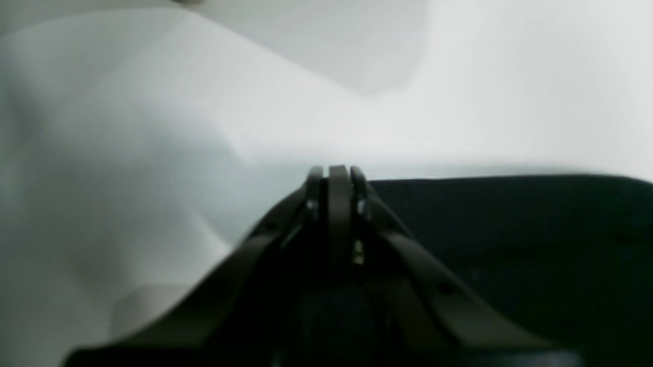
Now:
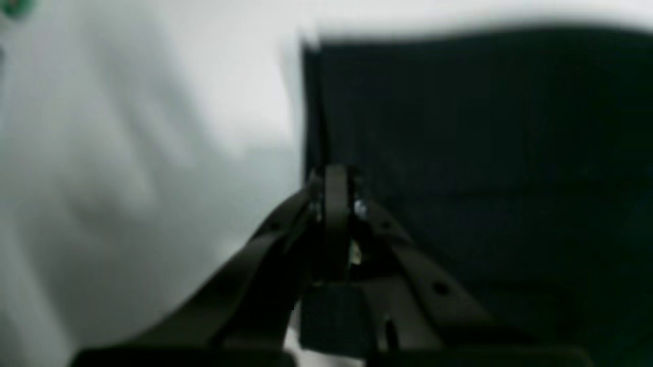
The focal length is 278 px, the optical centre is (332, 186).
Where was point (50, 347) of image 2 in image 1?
out of view
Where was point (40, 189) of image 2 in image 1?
out of view
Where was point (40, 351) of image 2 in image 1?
out of view
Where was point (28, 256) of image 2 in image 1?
out of view
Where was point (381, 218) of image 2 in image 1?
on the gripper
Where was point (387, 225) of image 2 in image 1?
on the gripper
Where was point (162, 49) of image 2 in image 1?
[89, 173]
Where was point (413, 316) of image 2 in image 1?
on the gripper
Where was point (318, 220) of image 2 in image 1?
on the gripper
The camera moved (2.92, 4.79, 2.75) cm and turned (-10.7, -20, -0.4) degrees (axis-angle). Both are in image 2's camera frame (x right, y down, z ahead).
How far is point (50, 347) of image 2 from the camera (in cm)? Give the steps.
Match in image 1: out of view, so can't triangulate
Depth by eye: about 21.9 cm
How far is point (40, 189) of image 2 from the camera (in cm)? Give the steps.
Match in image 1: out of view, so can't triangulate
Depth by eye: about 23.1 cm
